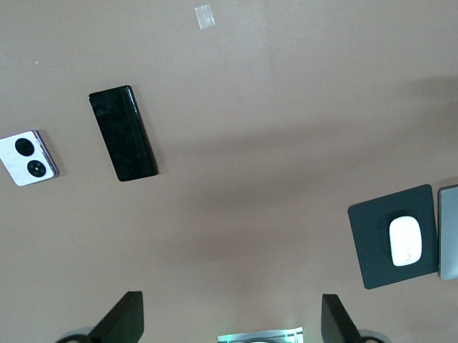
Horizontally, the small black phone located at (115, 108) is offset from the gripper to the left.
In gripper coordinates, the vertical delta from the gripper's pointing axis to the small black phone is 161 mm up.
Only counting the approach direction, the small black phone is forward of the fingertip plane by 352 mm.
